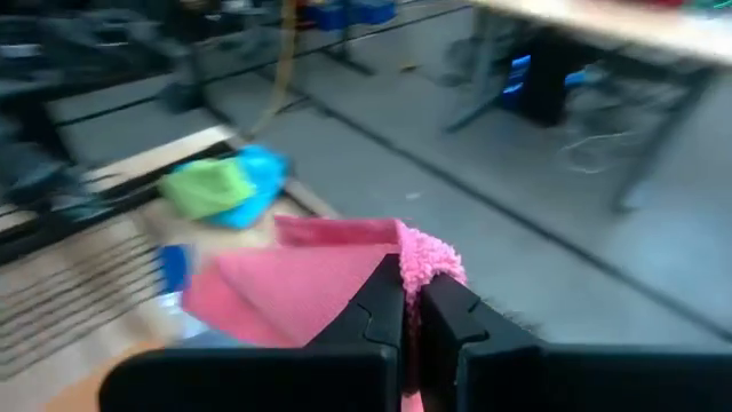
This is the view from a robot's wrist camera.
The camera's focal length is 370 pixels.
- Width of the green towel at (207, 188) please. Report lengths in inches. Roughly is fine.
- I'd say 6 inches.
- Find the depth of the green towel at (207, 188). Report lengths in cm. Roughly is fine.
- It's about 73 centimetres away.
